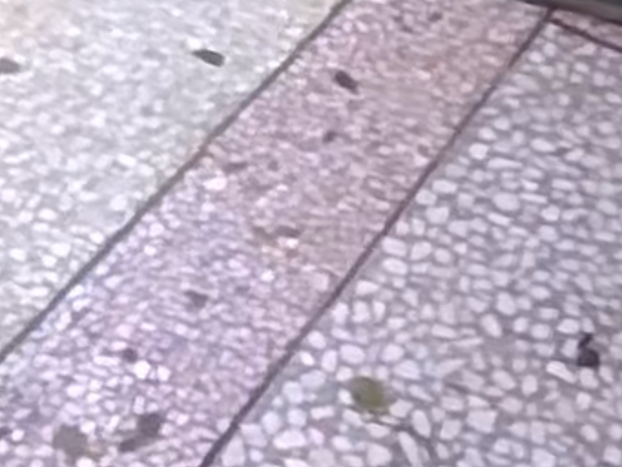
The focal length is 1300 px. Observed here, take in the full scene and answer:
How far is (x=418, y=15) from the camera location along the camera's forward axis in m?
1.318

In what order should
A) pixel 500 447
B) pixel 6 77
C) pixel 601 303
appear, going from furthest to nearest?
pixel 6 77 > pixel 601 303 > pixel 500 447

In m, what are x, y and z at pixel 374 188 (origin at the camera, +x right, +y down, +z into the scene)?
(0.056, -0.039, 1.138)

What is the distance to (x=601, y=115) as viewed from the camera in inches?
48.54

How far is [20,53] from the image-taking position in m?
1.224

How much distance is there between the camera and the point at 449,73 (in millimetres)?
1257

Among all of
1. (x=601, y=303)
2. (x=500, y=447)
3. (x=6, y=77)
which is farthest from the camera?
(x=6, y=77)

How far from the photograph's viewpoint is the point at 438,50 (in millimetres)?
1283

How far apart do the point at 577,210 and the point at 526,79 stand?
182 mm

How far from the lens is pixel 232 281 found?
3.467ft

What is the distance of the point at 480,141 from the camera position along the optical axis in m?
1.190

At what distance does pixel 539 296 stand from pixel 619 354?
8.2cm

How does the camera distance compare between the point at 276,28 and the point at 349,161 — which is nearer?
the point at 349,161

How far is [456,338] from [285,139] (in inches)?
10.05

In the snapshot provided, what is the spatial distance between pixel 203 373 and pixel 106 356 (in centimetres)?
7.5

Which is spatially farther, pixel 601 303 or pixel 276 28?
pixel 276 28

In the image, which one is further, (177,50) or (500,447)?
(177,50)

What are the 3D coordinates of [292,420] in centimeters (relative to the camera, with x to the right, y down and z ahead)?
(-1.4, 13.9, 97.6)

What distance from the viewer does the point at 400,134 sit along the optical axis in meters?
1.195

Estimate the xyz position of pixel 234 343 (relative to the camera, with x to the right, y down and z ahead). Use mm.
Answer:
(-60, 86, 1019)

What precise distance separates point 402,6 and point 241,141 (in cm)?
27.5

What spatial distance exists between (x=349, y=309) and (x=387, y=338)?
0.040m

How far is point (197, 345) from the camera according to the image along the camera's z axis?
1.014 m
